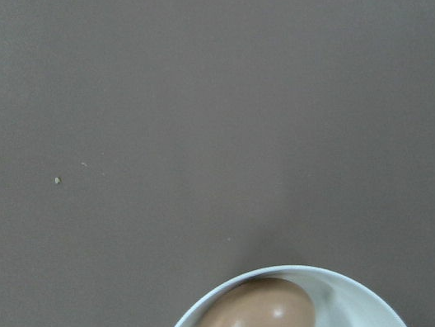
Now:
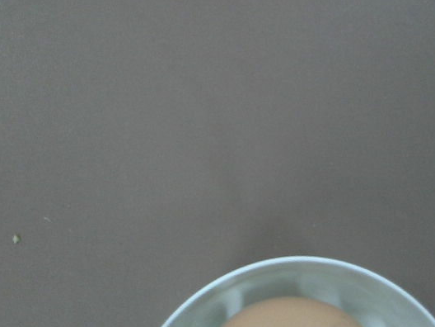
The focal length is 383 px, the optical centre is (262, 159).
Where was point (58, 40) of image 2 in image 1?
[94, 13]
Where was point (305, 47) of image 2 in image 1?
[305, 26]
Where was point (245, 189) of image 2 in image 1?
[253, 143]
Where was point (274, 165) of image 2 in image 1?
[277, 124]
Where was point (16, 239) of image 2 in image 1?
[57, 180]
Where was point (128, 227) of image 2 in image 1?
[154, 172]
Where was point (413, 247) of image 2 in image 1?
[392, 194]
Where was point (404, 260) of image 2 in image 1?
[383, 205]
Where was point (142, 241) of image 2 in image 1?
[165, 184]
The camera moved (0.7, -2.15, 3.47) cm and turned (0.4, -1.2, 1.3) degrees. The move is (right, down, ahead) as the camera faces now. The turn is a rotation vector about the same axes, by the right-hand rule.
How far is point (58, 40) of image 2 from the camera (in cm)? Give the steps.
In image 1: (94, 13)
Lens distortion: small
Without the rotation = (94, 13) rotated by (-0.4, 1.2, -1.3) degrees = (101, 21)
Disparity in x = 101 - 58 = 43 px
Pixels from centre = 101 - 262 = -161 px
Depth = (focal length * move right - pixels from centre * move ahead) / disparity = (383 * 0.7 - (-161) * 3.47) / 43 = (268.1 - (-558.67)) / 43 = 826.77 / 43 = 19.2 cm
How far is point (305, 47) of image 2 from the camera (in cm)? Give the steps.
In image 1: (305, 26)
Lens distortion: small
Without the rotation = (305, 26) rotated by (-0.4, 1.2, -1.3) degrees = (310, 28)
Disparity in y = 28 - 47 = -19 px
Pixels from centre = 28 - 159 = -131 px
Depth = (focal length * move down - pixels from centre * move ahead) / disparity = (383 * (-2.15) - (-131) * 3.47) / (-19) = (-823.45 - (-454.57)) / (-19) = -368.88 / (-19) = 19.4 cm
